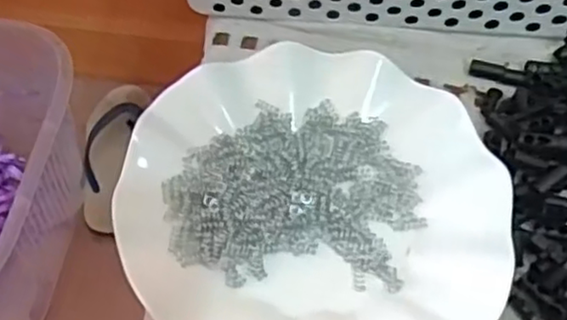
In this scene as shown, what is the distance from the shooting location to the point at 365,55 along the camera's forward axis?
37.8cm

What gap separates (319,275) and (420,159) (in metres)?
0.08

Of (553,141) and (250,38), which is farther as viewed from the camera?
(250,38)

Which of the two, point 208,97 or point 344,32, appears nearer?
point 208,97

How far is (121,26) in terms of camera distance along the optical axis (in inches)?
35.39

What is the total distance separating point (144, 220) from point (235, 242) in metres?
0.05

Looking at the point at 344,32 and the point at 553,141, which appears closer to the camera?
the point at 553,141

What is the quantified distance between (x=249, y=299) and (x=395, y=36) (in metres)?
0.18

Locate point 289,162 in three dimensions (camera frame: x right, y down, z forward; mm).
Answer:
(3, 2, 350)

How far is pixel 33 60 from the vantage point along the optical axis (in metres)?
0.95

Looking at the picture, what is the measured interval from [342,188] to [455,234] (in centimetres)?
5.8

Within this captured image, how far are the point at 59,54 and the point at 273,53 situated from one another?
411 mm

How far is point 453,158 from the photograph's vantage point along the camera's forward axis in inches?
13.75

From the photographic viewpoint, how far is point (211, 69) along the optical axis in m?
0.36

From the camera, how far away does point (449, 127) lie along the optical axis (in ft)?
1.17

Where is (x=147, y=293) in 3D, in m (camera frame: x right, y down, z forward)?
(-0.062, 0.060, 0.297)

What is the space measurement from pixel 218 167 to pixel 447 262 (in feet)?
0.39

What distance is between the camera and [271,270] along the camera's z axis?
0.32 m

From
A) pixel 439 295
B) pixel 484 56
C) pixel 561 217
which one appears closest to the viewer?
pixel 439 295

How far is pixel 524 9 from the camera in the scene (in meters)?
0.39

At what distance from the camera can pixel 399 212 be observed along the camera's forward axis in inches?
13.49

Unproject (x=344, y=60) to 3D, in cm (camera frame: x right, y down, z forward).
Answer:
(3.3, -5.4, 37.8)

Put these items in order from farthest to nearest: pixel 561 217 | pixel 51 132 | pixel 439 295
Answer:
1. pixel 51 132
2. pixel 561 217
3. pixel 439 295
